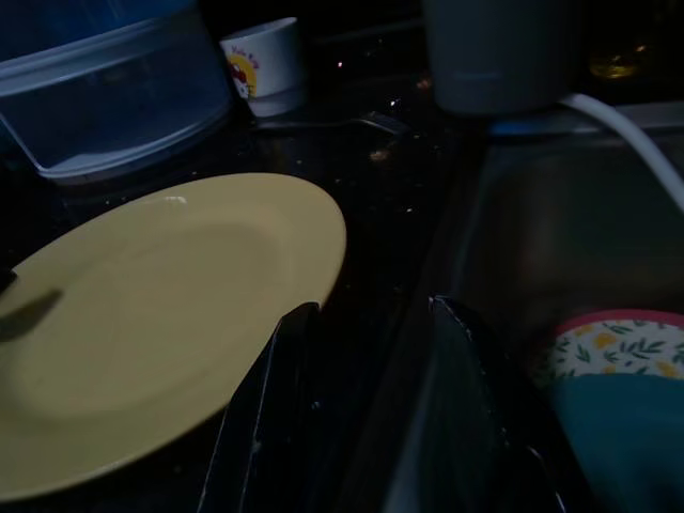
Input: For my depth test, please say which of the spot at (x=200, y=314) and the spot at (x=46, y=168) is the farther object.
Output: spot at (x=46, y=168)
Input: Which of the spot at (x=64, y=315) and the spot at (x=148, y=143) is at the greater distance from the camera?
Output: spot at (x=148, y=143)
Input: Which is further into the scene, the spot at (x=106, y=166) or the spot at (x=196, y=198)?
Output: spot at (x=106, y=166)
Input: What's the z-distance of the spot at (x=179, y=150) from the camera? Answer in centimetres. A rough figure will do. Just the number.
Output: 45
Input: The spot at (x=46, y=168) is how far from the spot at (x=196, y=198)? Answer in centimetres. A rough figure will do. Just the number.
Output: 25
